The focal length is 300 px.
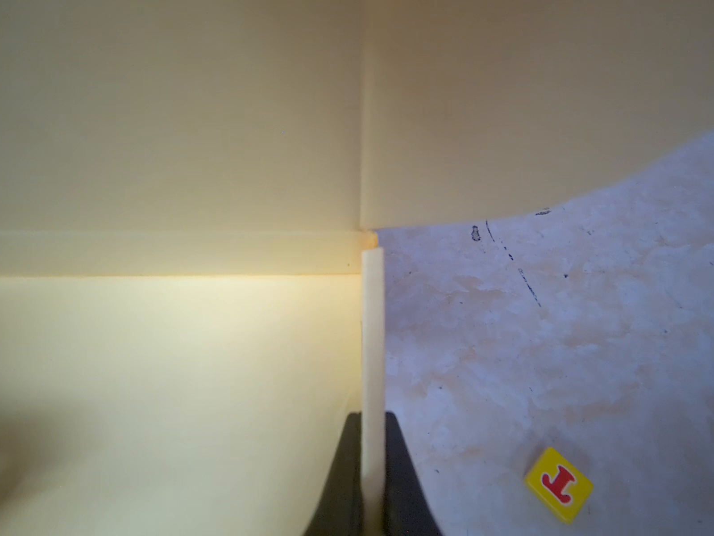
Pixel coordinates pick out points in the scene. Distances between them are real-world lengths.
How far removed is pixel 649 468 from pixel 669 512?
0.022 meters

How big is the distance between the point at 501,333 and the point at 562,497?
11.7 cm

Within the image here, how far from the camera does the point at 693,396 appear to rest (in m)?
0.213

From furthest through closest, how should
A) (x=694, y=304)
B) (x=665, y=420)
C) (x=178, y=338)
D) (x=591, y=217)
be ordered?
(x=591, y=217) → (x=694, y=304) → (x=665, y=420) → (x=178, y=338)

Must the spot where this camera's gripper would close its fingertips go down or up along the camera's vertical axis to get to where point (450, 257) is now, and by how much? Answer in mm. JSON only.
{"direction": "up", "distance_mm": 60}

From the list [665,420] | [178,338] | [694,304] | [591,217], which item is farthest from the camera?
[591,217]

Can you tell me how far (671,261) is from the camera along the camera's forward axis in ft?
0.864

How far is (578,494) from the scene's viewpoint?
0.191 metres

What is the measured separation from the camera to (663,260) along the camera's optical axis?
0.872 feet

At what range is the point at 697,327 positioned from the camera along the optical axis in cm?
23.3

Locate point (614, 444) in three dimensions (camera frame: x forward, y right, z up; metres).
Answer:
(0.213, 0.185, -0.118)

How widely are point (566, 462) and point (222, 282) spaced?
24.0 cm

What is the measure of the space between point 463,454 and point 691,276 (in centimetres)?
24.4

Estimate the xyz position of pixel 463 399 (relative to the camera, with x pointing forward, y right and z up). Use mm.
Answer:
(257, 92, -105)

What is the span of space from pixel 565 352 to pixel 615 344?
0.126ft

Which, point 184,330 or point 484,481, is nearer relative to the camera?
point 184,330

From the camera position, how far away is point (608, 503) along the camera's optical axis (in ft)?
0.650

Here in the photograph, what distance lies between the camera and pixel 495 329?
28.0 centimetres

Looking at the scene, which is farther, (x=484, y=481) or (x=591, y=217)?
(x=591, y=217)

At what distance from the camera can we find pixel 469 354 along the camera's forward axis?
0.903 ft

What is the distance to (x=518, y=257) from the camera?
31.1 cm

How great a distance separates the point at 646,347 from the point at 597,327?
0.110ft

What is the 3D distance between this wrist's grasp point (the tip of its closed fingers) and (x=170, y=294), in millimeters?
85

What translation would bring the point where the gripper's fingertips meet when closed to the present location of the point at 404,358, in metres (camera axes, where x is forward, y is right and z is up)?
(0.197, 0.045, -0.033)

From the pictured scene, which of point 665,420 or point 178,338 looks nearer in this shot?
point 178,338

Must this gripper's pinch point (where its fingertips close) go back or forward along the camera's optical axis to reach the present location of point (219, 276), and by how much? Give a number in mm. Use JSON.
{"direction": "forward", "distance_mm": 22}

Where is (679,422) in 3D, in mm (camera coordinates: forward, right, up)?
(208, 228, -102)
